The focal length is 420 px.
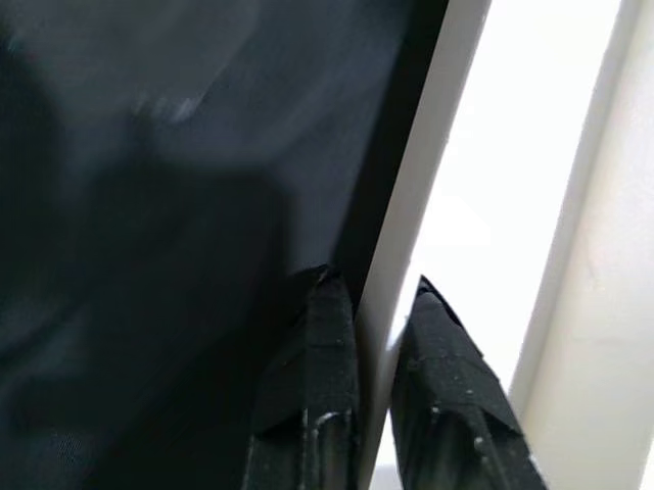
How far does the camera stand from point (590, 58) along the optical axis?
0.141 meters

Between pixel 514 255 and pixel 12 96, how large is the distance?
149mm

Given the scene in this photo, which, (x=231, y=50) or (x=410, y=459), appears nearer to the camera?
(x=410, y=459)

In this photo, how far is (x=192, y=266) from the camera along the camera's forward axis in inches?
4.01

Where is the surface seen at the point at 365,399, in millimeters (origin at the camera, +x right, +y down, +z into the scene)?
(7, 29, 75)

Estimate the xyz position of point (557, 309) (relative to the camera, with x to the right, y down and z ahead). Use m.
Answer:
(0.082, 0.025, 0.145)

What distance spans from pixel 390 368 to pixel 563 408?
0.098 metres

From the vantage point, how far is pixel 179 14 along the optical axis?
0.102 m

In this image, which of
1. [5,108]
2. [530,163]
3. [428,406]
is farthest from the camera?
[530,163]

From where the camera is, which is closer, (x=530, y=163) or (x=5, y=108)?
(x=5, y=108)

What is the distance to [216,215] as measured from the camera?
10.3 cm

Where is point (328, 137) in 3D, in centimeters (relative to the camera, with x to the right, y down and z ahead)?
(0.1, -2.8, 10.9)

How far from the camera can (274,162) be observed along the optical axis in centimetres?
10.6

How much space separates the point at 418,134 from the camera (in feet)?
0.336

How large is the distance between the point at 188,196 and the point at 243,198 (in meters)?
0.014

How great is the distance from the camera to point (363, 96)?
0.111 m

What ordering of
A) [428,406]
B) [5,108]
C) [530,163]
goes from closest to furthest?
[428,406], [5,108], [530,163]

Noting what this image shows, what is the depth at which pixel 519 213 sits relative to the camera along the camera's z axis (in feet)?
0.449

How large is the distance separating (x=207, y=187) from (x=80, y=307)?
42 mm

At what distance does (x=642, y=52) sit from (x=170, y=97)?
15.8 centimetres

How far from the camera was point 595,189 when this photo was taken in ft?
0.472

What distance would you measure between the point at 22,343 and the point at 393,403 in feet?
0.285

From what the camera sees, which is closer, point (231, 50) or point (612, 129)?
point (231, 50)
